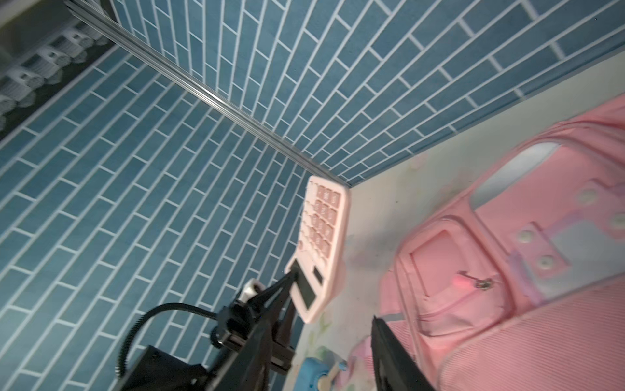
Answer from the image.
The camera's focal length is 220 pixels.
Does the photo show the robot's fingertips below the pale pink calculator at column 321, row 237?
Yes.

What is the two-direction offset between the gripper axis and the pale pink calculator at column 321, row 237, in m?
You'd move 0.007m right and 0.059m down.

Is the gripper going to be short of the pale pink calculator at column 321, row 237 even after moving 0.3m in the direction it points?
No.

